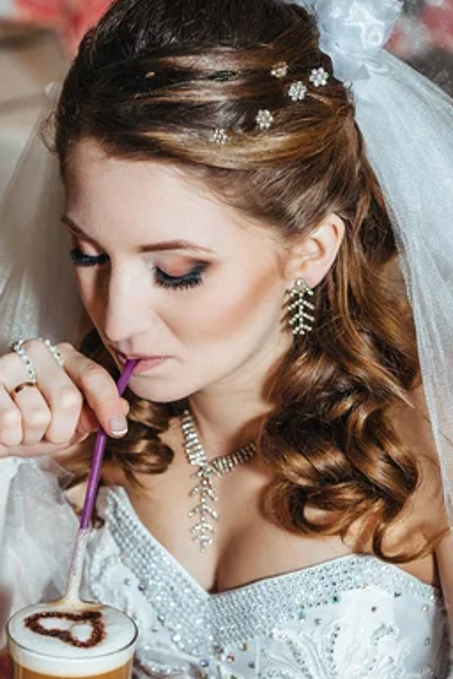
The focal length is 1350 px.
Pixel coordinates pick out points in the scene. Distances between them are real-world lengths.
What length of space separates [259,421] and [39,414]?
0.37 metres

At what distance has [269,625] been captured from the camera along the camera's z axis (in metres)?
1.73

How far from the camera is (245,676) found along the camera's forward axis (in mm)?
1756

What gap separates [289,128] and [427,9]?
0.38 metres

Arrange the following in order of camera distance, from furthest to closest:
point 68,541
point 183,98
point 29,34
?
1. point 29,34
2. point 68,541
3. point 183,98

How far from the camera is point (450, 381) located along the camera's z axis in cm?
157

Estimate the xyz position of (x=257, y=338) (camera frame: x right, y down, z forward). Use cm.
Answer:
(4, 0, 165)

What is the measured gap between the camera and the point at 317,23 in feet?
5.39

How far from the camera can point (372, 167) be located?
166cm

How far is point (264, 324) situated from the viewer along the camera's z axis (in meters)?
1.65

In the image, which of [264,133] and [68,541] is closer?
[264,133]

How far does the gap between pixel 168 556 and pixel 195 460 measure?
0.14m

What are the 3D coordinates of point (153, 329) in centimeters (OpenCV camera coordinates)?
(-8, -1, 156)

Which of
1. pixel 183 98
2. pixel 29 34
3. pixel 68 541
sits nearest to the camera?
pixel 183 98

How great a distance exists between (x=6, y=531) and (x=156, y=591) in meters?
0.23

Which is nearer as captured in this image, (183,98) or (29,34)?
(183,98)

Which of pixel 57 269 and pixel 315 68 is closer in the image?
pixel 315 68

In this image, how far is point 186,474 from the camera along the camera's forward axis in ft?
6.27

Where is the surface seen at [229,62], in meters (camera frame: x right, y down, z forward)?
(0.00, -0.31, 1.53)

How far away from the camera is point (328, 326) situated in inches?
69.0

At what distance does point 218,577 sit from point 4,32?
340 centimetres

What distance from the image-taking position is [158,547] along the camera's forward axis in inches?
73.1

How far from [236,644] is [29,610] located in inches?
18.2
